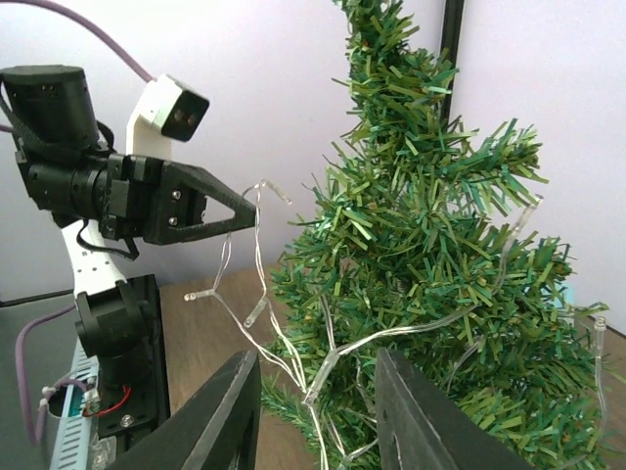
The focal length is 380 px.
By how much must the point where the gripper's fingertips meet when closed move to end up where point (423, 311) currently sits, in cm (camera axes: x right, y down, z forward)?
(4.9, 0.0, 7.6)

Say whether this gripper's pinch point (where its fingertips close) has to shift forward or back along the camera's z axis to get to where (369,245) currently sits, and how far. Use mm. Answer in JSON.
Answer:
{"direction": "forward", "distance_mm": 88}

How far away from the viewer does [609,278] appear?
2.160 ft

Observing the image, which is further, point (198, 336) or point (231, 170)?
point (231, 170)

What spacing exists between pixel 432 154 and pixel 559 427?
0.144m

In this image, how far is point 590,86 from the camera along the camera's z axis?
63.2 cm

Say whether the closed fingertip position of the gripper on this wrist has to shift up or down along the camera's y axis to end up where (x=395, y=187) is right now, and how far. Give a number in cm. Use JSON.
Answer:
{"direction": "up", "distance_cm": 5.7}

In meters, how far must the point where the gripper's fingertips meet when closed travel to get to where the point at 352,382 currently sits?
0.114

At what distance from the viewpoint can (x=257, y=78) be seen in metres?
0.758

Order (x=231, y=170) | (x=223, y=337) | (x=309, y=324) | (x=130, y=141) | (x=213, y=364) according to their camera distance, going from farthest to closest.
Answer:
(x=231, y=170)
(x=223, y=337)
(x=213, y=364)
(x=130, y=141)
(x=309, y=324)

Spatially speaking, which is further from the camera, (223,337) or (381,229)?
(223,337)

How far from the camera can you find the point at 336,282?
0.186 m

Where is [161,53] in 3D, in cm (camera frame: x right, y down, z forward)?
(-26.6, -32.3, 67.3)

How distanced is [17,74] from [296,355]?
0.288 meters

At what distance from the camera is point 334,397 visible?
0.203 metres

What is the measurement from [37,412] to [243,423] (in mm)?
589

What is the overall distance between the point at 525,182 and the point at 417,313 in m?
0.730

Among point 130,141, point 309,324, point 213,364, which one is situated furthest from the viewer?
point 213,364

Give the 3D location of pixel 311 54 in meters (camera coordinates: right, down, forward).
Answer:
(0.001, -0.372, 0.782)

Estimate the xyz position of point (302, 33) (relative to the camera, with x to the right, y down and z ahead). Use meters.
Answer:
(-0.017, -0.402, 0.758)

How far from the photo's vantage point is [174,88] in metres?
0.291

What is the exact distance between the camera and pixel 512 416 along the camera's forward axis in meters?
0.175

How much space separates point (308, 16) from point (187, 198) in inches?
23.81

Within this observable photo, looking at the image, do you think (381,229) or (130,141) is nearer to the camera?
(381,229)

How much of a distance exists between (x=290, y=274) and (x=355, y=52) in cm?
11.7

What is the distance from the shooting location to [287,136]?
0.832 meters

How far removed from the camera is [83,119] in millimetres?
312
